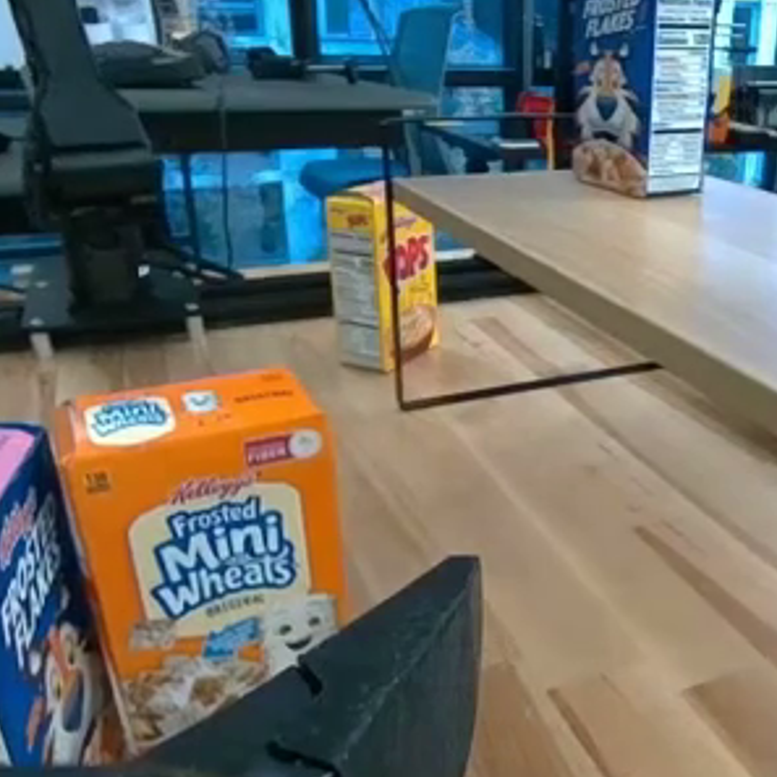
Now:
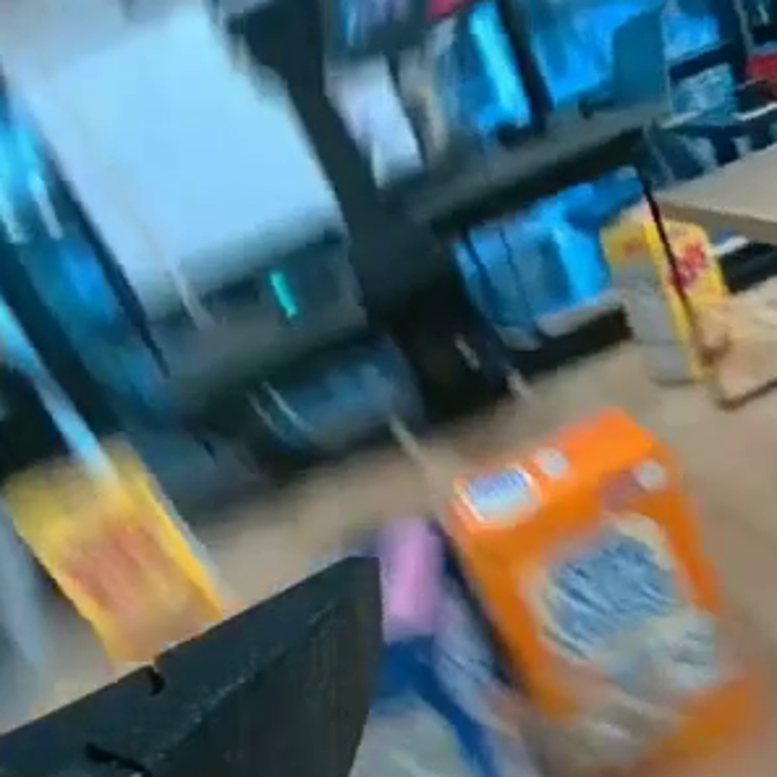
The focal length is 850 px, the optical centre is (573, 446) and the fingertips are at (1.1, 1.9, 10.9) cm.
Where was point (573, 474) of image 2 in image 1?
[221, 420]
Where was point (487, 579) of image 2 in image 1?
[87, 505]
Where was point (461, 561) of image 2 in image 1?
[60, 478]
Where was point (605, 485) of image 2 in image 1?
[254, 440]
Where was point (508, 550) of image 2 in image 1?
[121, 480]
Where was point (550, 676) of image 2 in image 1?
[130, 627]
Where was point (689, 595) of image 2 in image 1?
[312, 575]
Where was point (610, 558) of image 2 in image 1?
[237, 517]
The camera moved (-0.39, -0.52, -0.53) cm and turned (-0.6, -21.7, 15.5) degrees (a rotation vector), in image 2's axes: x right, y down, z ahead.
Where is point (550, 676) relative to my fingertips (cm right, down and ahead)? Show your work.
In image 1: (130, 627)
Lens distortion: small, but the point shifts too little to triangulate reliably
Depth ≈ 28.9 cm
Right of the camera = (x - centre x) · depth / focal length = (550 - 573) · 28.9 / 850 = -0.8 cm
Down from the camera = (y - centre y) · depth / focal length = (676 - 446) · 28.9 / 850 = 7.8 cm
Offset = (right, down, depth) - fingertips = (-0.8, 7.8, 28.9) - (1.1, 1.9, 10.9) = (-1.9, 5.9, 18.0) cm
Is that point where the fingertips would close? no
